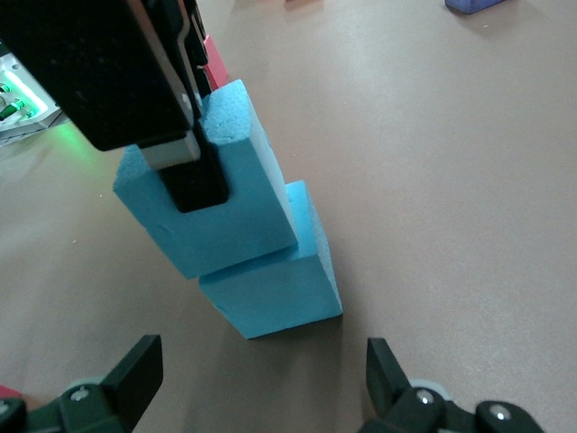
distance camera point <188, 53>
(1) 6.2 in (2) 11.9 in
(1)
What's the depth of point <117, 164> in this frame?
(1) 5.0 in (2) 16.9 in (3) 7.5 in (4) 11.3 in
(2)
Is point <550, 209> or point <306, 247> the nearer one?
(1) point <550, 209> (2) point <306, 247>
(2)
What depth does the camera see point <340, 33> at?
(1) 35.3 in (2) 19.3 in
(2)
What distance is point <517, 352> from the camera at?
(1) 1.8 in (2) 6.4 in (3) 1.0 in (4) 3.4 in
(2)
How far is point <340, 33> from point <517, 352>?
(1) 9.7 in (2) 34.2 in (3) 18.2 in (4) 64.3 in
(3)
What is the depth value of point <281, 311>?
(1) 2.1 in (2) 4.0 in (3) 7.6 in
(3)
